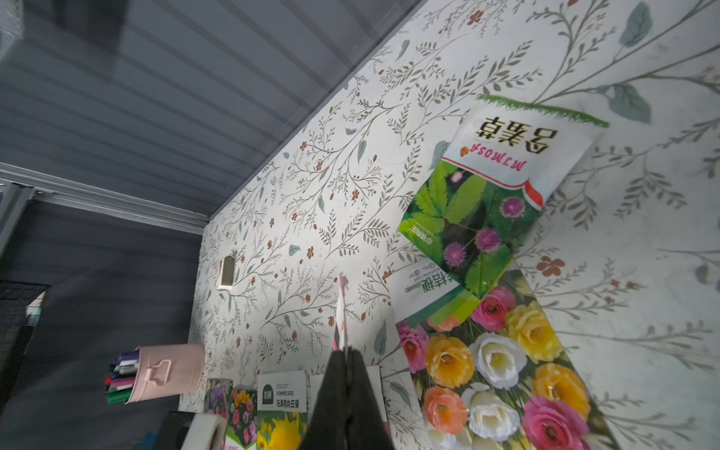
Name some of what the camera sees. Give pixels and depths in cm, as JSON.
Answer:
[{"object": "green mimosa packet", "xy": [479, 195], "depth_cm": 22.4}]

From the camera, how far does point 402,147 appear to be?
11.88 inches

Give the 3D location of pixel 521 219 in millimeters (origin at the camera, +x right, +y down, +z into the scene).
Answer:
(134, -1, 196)

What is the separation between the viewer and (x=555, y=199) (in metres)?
0.186

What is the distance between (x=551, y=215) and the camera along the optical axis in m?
0.186

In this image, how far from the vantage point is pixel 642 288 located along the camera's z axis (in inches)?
5.80

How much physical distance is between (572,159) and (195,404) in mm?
704

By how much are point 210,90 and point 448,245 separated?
1.528ft

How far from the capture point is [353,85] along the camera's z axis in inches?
15.87

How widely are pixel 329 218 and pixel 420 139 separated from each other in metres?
0.158

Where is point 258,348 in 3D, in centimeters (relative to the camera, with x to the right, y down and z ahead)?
(-14.6, 19.3, 41.0)

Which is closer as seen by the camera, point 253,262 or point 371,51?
point 371,51

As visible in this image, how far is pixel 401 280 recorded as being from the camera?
259 millimetres

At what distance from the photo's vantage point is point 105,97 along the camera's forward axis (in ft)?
1.435

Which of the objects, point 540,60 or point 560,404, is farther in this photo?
point 540,60

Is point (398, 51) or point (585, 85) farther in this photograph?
point (398, 51)

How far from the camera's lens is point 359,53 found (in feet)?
1.391

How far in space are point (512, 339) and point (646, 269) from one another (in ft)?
0.280
